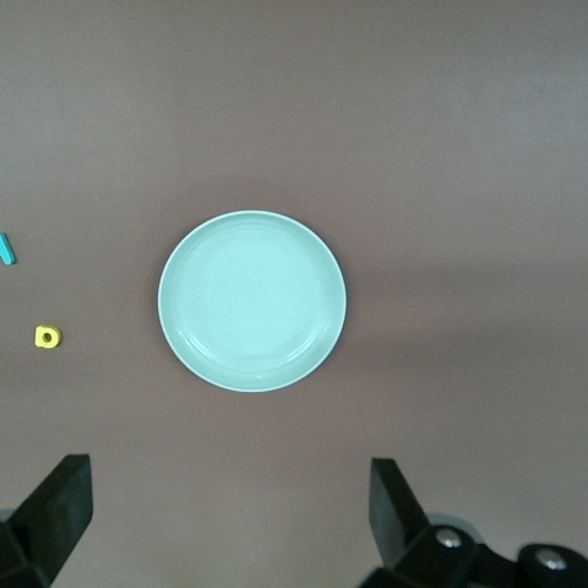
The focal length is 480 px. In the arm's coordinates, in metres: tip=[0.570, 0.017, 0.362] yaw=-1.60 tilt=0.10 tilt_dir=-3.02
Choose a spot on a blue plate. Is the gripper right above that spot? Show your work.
Blue plate: pixel (251, 300)
Spot straight below the gripper: (247, 281)
Gap right in the image ≈ 0.004 m
Gap up in the image ≈ -0.022 m
Image right, in the arm's axes = (cos(yaw), sin(yaw)) = (cos(-1.60), sin(-1.60)) = (-0.029, -1.000)
Image up, in the arm's axes = (-sin(yaw), cos(yaw)) = (1.000, -0.029)
Move = gap right × image right + gap up × image up = 0.004 × (-0.029, -1.000) + (-0.022) × (1.000, -0.029) = (-0.022, -0.003) m
New position = tip + move = (0.570, 0.017) + (-0.022, -0.003) = (0.548, 0.014) m
Distance to move = √((-0.022)² + (-0.003)²) = 0.022 m
Lined up (within 0.02 m)? 0.022 ≥ 0.02, so no
